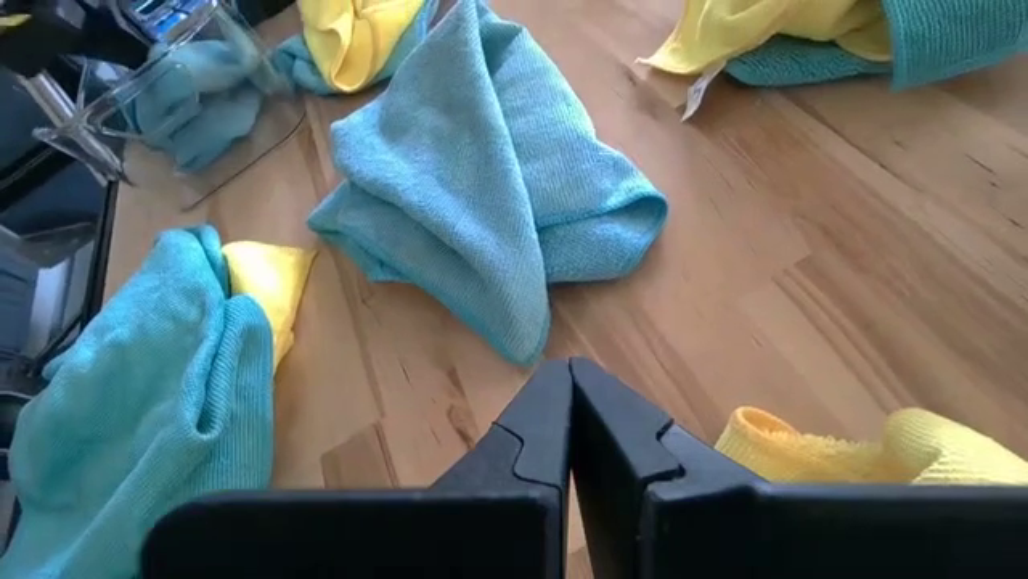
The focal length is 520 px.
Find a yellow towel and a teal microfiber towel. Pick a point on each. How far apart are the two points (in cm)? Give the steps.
Yellow towel: at (726, 26), depth ~ 26.0 cm
Teal microfiber towel: at (490, 206), depth ~ 24.9 cm
Gap across the image ~ 15.0 cm
Depth gap = 26.0 - 24.9 = 1.1 cm
Distance = sqrt(gap across the image**2 + depth gap**2) = sqrt(15.0**2 + 1.1**2) = 15.0 cm
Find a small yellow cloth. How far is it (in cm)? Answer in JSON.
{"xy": [929, 451], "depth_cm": 14.2}
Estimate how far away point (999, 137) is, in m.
0.219
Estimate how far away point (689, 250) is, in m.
0.251
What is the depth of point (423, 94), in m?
0.300
